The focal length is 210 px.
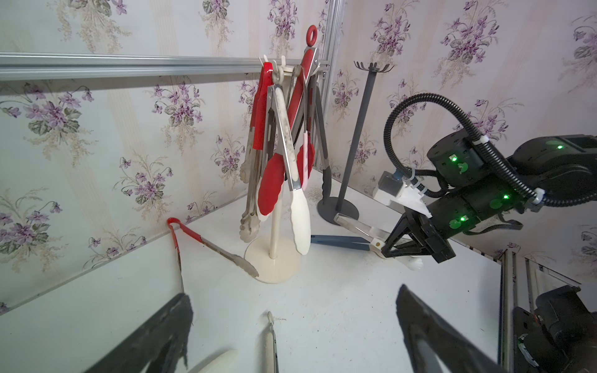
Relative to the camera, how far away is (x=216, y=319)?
402 mm

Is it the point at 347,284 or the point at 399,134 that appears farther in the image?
the point at 399,134

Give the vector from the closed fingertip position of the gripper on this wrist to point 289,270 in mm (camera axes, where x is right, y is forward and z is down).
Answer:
(-12, 404, 143)

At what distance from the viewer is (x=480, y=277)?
1.789ft

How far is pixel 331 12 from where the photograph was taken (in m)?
0.733

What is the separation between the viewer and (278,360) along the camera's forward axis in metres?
0.359

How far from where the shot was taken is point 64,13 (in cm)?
32.3

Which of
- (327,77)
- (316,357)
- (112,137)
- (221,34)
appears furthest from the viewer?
(327,77)

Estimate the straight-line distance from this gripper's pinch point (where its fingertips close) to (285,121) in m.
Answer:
0.226

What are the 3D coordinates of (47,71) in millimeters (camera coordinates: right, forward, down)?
(-368, 311, -156)

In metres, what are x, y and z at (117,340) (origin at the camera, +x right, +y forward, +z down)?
(-0.305, 0.359, 0.253)

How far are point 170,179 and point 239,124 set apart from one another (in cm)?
24.9

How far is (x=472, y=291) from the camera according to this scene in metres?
0.508

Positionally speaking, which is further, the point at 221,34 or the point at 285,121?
the point at 221,34

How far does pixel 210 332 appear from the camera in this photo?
1.257 feet

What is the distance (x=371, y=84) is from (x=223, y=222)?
52.4cm

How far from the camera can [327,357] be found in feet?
1.215

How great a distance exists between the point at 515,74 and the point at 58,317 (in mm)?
1105

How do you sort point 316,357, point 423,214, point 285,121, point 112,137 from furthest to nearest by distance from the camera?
point 112,137
point 316,357
point 423,214
point 285,121

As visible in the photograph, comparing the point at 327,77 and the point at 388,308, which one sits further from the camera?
the point at 327,77

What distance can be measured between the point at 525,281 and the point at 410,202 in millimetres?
527

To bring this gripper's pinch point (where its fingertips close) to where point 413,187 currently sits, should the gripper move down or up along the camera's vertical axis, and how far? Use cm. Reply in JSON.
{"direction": "up", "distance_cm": 4.5}

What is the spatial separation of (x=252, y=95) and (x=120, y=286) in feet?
1.827

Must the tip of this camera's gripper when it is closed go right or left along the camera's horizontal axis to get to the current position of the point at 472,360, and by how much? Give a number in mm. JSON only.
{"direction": "right", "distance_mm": 50}

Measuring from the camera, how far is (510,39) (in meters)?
0.513

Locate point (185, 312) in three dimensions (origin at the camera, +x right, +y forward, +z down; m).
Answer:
(-0.048, 0.092, 0.053)

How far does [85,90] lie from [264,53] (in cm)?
43.1
